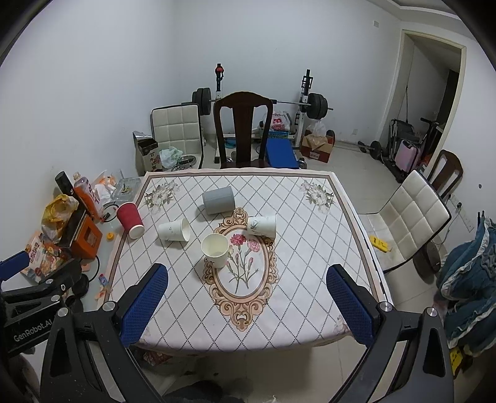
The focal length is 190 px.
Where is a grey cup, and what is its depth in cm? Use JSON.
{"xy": [219, 200], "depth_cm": 61.4}
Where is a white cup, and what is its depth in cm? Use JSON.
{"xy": [174, 230], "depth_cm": 53.8}
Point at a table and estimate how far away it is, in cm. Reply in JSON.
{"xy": [310, 279], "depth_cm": 50.7}
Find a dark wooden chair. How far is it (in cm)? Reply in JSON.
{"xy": [243, 130], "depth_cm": 129.7}
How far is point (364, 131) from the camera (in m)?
2.451
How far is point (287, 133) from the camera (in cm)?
209.3
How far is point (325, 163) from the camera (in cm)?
224.1
